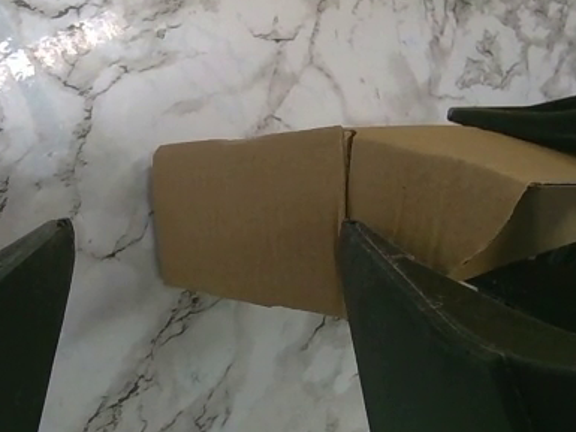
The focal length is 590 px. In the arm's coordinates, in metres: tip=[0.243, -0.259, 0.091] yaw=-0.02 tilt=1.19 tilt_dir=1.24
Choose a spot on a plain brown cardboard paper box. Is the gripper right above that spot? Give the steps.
Plain brown cardboard paper box: pixel (250, 213)
Spot straight below the gripper: (81, 249)
Gap right in the image ≈ 0.027 m
Gap up in the image ≈ 0.009 m
Image right, in the arm's axes = (cos(yaw), sin(yaw)) = (cos(-0.02), sin(-0.02)) = (1.000, -0.020)
Image up, in the arm's axes = (-sin(yaw), cos(yaw)) = (0.020, 1.000)
Move = gap right × image right + gap up × image up = 0.027 × (1.000, -0.020) + 0.009 × (0.020, 1.000) = (0.027, 0.008) m
New position = tip + move = (0.243, -0.259) + (0.027, 0.008) = (0.270, -0.251) m
Length of the move = √(0.027² + 0.008²) = 0.028 m
Lined up (within 0.02 m)? 0.028 ≥ 0.02, so no
